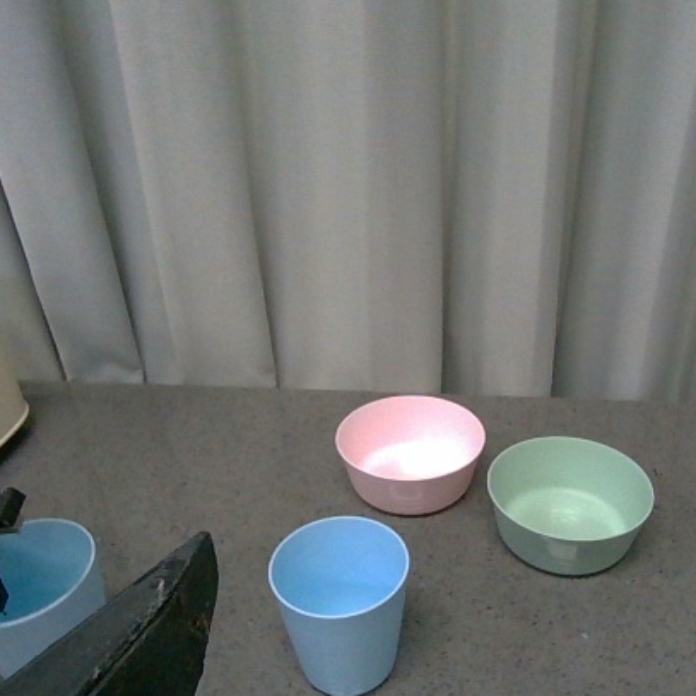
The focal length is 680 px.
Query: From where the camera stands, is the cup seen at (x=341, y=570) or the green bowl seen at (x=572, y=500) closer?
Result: the cup
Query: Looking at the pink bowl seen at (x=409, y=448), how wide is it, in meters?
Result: approximately 0.113 m
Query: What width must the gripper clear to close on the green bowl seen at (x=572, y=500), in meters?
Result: approximately 0.115 m
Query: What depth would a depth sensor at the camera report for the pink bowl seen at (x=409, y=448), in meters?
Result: approximately 0.607 m
